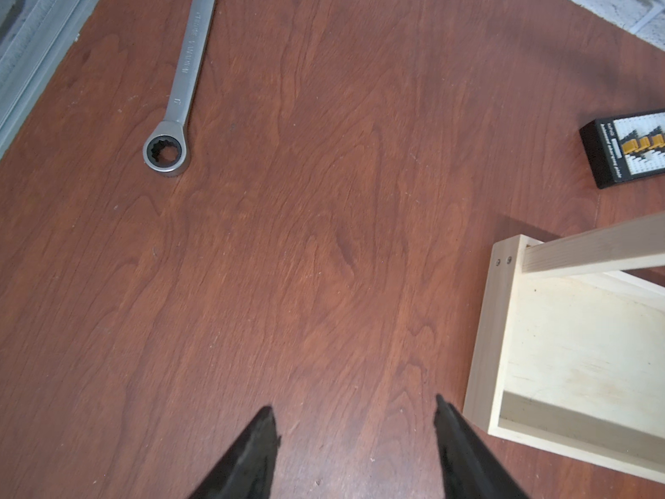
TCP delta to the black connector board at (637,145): right 293 mm, then up 48 mm, then forward 253 mm
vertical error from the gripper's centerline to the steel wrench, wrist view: up 52 mm
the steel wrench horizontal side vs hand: left
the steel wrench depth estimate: 244 mm
